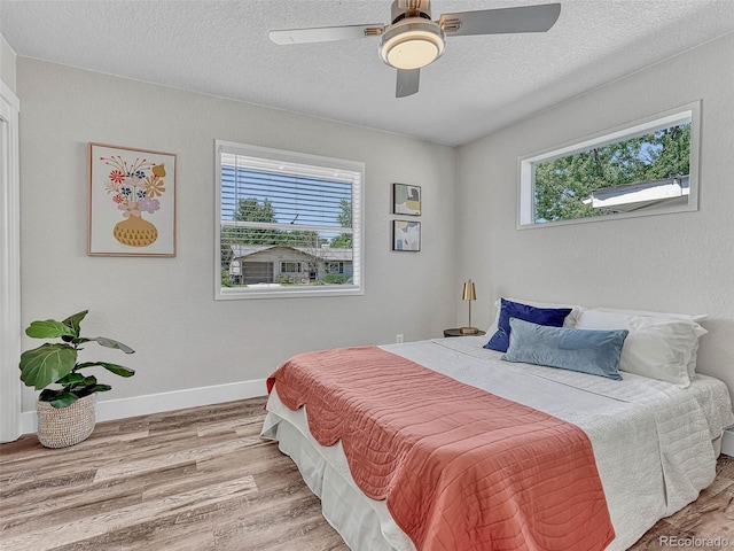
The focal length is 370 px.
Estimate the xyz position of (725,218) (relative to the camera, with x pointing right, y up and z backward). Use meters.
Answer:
(2.25, 0.36, -2.30)

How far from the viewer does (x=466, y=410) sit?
1612 mm

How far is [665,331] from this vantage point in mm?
2209

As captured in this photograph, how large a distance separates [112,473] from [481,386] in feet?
7.11

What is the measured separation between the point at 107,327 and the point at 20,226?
0.89 meters

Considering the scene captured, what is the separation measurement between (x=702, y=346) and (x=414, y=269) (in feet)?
8.11

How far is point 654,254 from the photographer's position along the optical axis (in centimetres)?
263

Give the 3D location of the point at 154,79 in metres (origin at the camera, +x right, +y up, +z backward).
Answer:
(-1.67, 1.53, -2.88)

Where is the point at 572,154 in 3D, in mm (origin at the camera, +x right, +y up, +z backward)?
(1842, 1083, -3285)

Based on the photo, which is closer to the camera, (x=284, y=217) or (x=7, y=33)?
(x=7, y=33)

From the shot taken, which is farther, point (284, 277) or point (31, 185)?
point (284, 277)

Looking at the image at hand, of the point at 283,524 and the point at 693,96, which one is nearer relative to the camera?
the point at 283,524

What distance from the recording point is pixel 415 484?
4.11ft

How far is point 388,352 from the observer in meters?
2.65

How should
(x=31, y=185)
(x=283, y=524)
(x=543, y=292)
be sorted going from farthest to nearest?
(x=543, y=292) > (x=31, y=185) > (x=283, y=524)

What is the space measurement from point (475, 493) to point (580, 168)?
3.06 m

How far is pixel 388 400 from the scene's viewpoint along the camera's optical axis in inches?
68.5

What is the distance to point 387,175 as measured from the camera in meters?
3.98

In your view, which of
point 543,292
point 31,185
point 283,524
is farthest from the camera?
point 543,292

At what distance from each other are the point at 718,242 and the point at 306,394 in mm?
2726

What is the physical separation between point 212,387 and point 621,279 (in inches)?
135

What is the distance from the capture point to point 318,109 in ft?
11.2

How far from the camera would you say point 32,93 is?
2.58 metres
